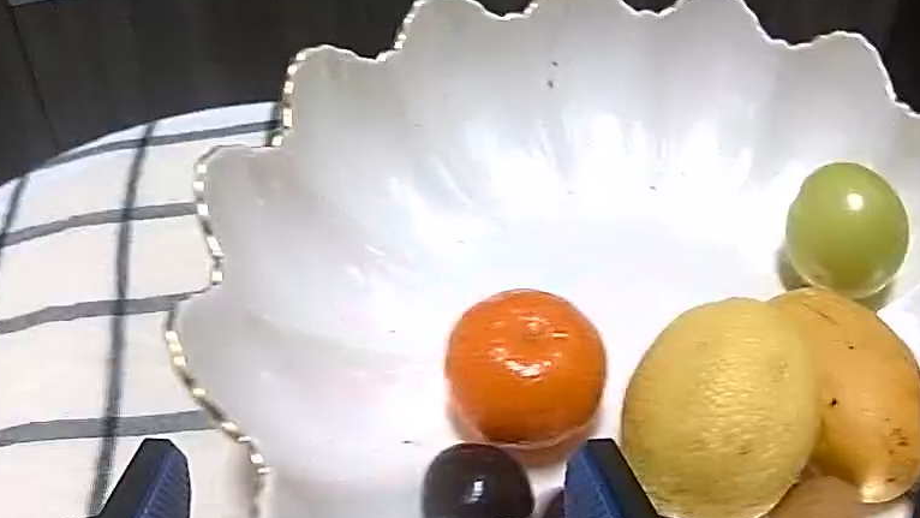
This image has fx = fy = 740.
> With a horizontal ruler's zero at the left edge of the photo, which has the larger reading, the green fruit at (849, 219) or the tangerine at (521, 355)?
the green fruit
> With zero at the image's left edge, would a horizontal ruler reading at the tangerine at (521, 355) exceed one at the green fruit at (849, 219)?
no
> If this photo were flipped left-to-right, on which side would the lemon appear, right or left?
left
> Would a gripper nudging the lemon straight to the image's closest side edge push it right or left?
right
